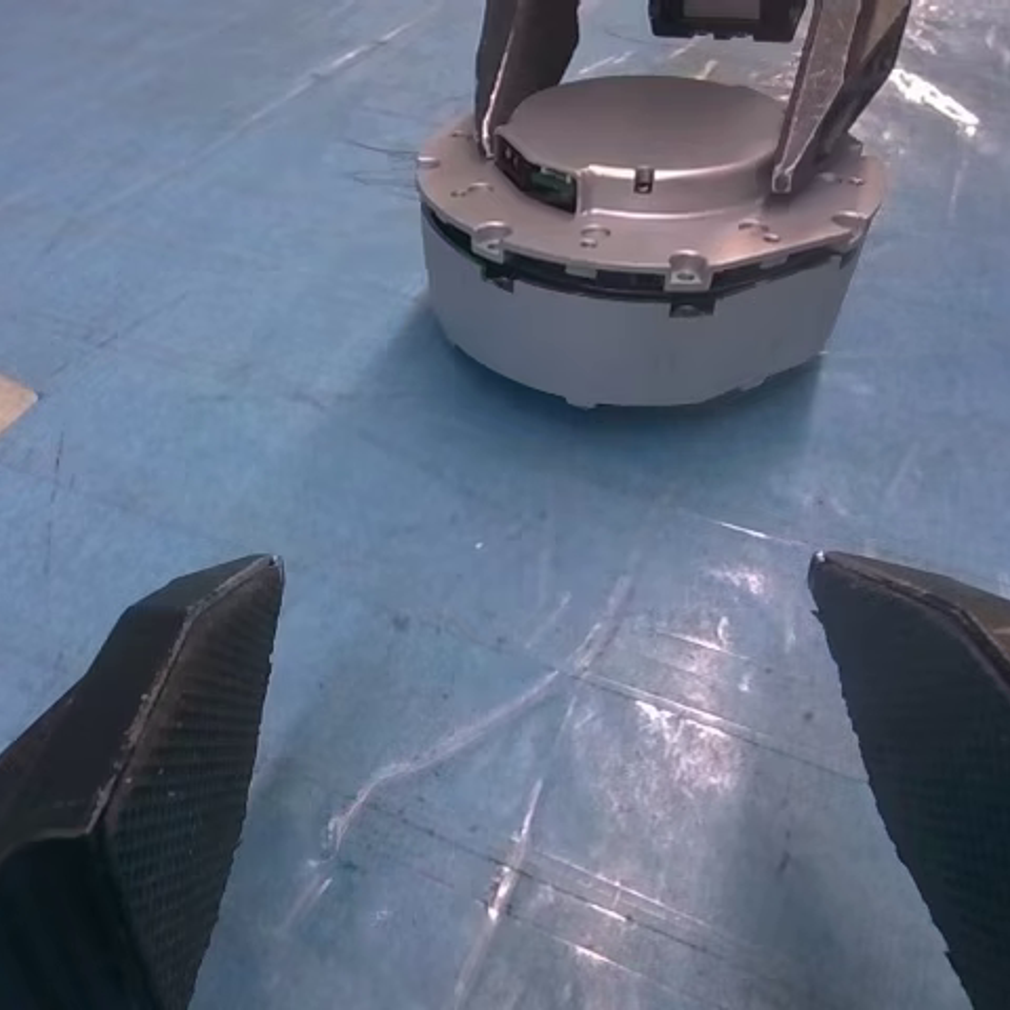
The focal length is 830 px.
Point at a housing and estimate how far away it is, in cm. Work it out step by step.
Position in the image: (644, 318)
Edges: (421, 204), (880, 204)
Size in pixels = 880 − 421 = 459 px
Physical size ≈ 8.5 cm
Depth = focal length × physical size / size in pixels = 830 × 8.5 / 459 = 15.4 cm
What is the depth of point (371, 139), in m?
0.27
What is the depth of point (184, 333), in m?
0.21
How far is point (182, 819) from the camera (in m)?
0.07
